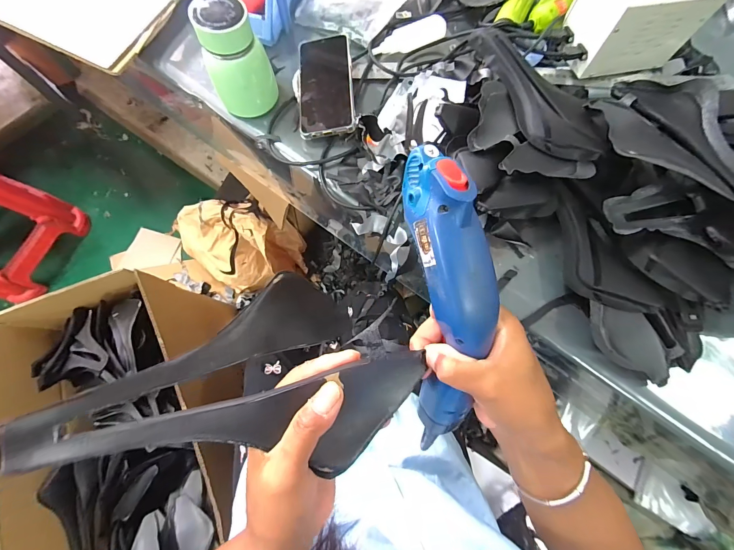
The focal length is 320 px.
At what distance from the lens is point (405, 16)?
521 mm

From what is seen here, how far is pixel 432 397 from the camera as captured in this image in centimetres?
25.9

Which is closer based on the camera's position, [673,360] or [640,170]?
[673,360]

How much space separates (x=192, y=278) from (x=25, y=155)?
0.939 meters

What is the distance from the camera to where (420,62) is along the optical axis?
0.490 meters

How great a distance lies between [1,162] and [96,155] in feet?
1.072

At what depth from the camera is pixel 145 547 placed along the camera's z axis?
54.5 cm

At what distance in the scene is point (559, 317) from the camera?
424 millimetres

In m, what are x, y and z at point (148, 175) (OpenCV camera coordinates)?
(-1.038, -0.471, 1.520)

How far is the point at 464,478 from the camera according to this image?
0.418 m

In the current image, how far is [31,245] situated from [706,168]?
1.814 metres

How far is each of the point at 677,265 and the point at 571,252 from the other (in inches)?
4.36

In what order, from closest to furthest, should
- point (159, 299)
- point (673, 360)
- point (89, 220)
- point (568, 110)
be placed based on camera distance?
point (673, 360) < point (568, 110) < point (159, 299) < point (89, 220)

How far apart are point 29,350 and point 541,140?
1.091 m

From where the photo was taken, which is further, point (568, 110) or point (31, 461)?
point (568, 110)

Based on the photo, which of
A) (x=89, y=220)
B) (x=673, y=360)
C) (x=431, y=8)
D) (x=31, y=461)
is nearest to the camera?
(x=31, y=461)

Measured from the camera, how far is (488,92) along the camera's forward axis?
1.370 ft

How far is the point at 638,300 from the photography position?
0.376 meters

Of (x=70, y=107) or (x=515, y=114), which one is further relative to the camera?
(x=70, y=107)

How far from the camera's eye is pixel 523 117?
0.406 metres

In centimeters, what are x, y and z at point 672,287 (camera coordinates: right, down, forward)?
(34.6, 1.5, 36.4)

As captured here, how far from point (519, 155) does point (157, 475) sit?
894 millimetres

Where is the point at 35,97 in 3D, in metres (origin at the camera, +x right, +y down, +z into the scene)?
(-1.388, -0.745, 1.343)
